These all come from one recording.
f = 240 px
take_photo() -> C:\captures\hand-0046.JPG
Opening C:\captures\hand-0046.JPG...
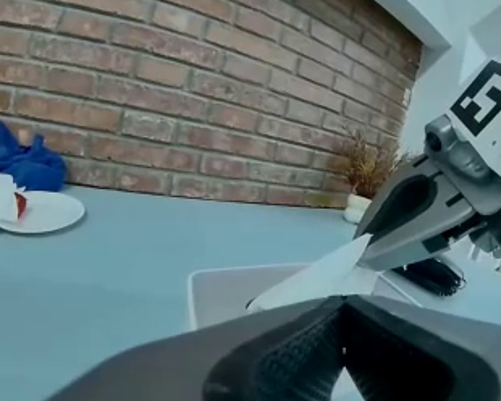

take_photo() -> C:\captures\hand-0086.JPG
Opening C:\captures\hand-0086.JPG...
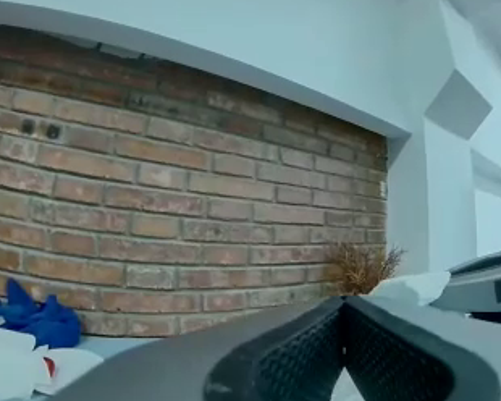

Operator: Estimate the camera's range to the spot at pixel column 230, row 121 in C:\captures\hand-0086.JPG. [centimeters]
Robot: ~69.2 cm
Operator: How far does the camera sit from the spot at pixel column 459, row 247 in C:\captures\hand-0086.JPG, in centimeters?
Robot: ~71.6 cm
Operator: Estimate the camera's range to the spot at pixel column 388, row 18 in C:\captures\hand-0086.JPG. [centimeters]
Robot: ~78.9 cm
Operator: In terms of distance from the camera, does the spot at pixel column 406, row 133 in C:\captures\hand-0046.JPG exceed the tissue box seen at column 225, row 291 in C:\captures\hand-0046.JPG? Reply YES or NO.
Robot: YES
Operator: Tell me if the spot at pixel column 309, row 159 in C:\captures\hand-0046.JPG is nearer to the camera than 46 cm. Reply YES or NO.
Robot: NO
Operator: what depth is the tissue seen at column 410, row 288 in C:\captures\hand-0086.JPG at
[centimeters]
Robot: ~15.9 cm
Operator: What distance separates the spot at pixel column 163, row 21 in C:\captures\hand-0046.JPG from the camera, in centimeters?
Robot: ~47.2 cm
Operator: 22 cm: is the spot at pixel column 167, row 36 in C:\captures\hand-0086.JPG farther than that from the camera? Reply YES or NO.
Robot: YES
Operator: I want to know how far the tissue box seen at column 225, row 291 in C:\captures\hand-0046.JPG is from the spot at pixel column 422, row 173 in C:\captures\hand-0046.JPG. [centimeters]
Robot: ~19.8 cm
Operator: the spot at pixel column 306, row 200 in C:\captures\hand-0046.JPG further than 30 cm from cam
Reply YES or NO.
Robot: YES
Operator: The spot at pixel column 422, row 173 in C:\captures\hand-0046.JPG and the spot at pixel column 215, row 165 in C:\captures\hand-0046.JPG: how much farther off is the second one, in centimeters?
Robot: ~44.4 cm
